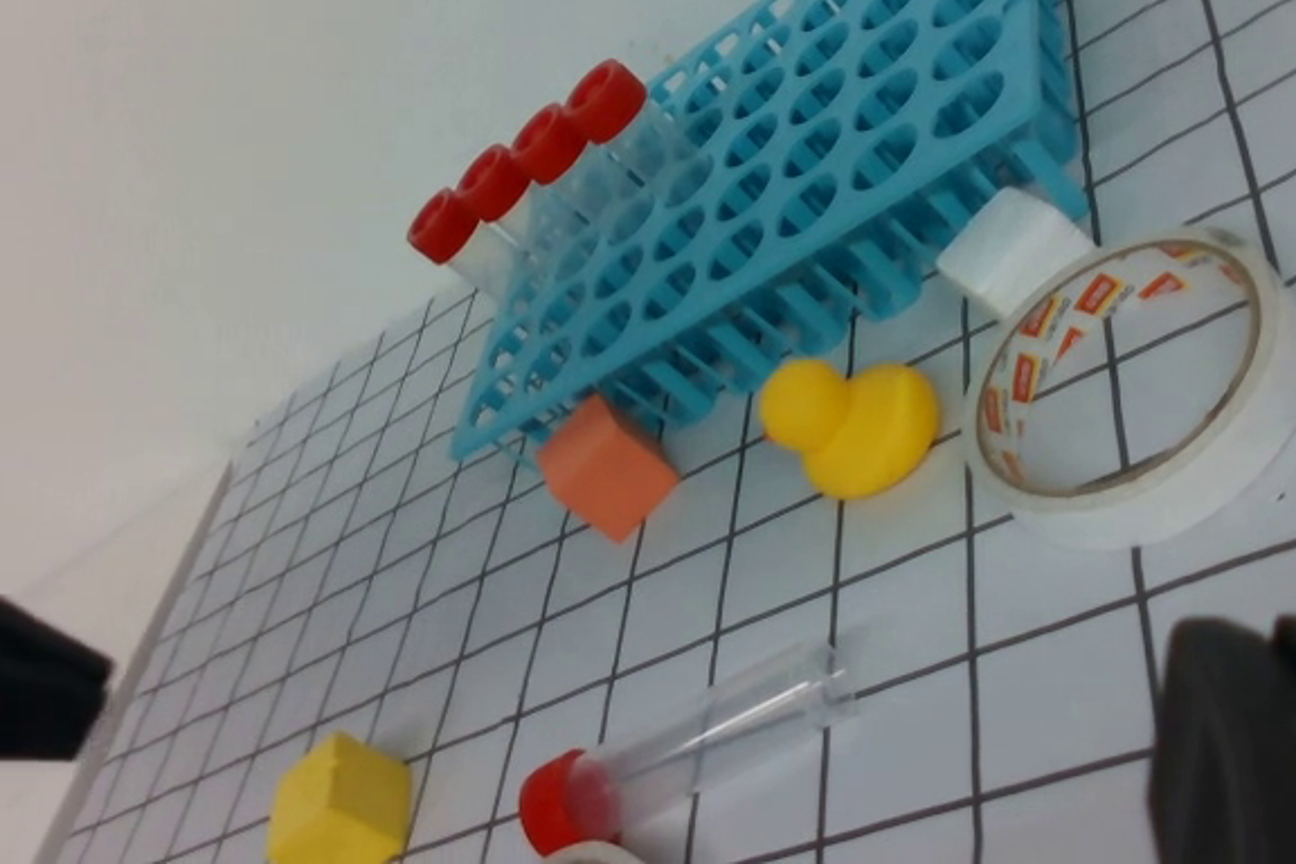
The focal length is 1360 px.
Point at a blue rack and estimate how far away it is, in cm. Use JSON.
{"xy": [833, 212], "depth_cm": 43.7}
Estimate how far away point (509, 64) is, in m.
0.70
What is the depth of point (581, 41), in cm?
68.3
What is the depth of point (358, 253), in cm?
80.4
